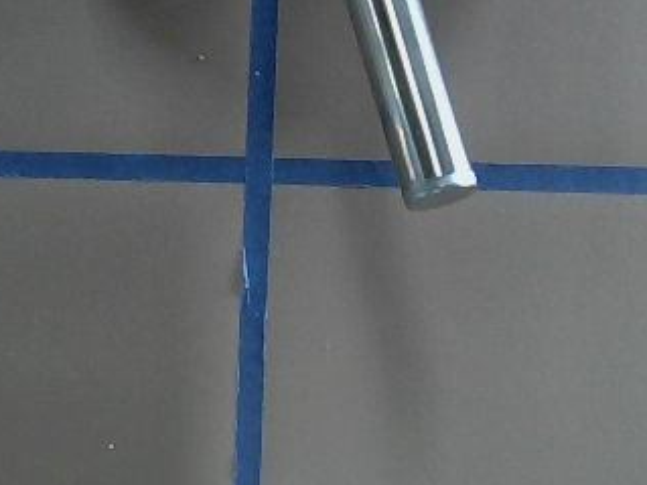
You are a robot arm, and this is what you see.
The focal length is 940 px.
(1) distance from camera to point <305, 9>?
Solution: Depth: 13.9 in.
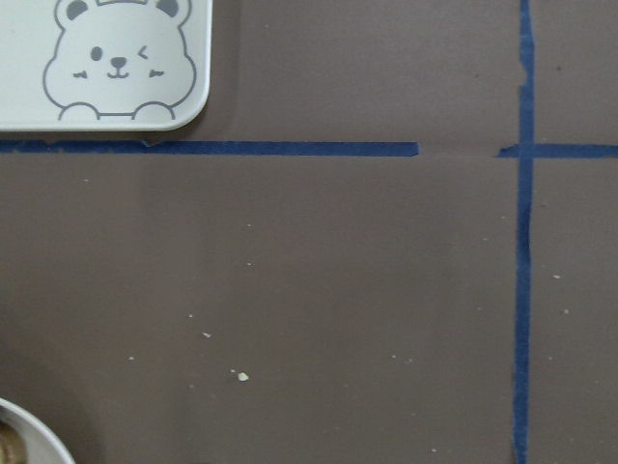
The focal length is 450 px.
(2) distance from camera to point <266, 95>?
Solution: Depth: 12.7 in.
